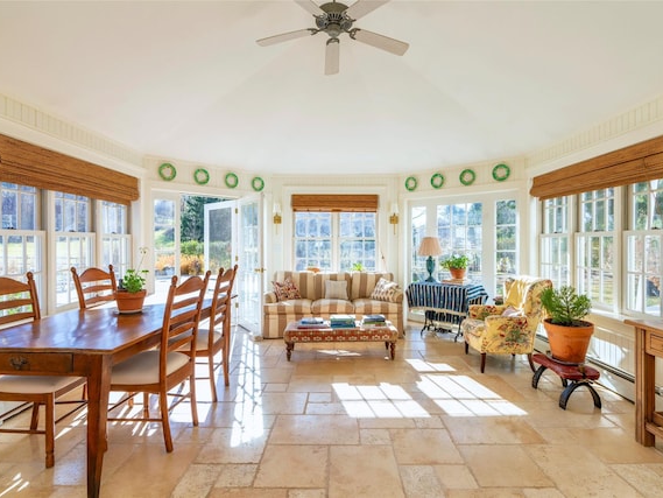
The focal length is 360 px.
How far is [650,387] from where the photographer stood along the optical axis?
2.22 metres

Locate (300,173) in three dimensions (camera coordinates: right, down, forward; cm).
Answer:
(-49, -119, 558)

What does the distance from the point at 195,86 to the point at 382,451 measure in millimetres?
3577

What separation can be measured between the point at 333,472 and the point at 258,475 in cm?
42

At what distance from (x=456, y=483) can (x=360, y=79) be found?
12.0 feet

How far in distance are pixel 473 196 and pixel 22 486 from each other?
5.25m

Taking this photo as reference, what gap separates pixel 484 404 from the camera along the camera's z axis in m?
2.79

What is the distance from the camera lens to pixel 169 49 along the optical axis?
2905 mm

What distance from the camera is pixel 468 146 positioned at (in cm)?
461

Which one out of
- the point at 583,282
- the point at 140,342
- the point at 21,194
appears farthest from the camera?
the point at 583,282

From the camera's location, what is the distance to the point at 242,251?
511 centimetres

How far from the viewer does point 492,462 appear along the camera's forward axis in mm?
2067

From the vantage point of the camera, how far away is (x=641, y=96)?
9.06 feet

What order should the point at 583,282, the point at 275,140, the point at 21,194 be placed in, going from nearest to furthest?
the point at 21,194 < the point at 583,282 < the point at 275,140

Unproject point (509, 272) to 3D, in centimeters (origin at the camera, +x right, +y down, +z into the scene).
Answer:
(243, 32, 481)

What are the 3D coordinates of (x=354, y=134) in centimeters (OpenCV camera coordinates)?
(31, -153, 476)

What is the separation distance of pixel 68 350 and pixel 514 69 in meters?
3.81

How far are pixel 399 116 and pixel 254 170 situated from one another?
91.1 inches

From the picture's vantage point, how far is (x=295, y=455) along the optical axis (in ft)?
7.03

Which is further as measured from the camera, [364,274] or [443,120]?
[364,274]

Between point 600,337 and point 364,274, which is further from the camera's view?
point 364,274

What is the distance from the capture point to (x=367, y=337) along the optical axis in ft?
12.3
